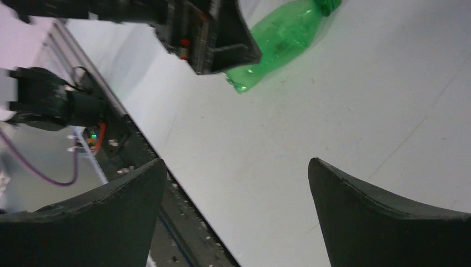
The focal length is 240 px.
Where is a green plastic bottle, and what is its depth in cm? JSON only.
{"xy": [283, 33], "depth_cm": 29.2}
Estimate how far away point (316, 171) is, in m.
0.13
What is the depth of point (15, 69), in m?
0.34
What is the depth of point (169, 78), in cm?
40.2
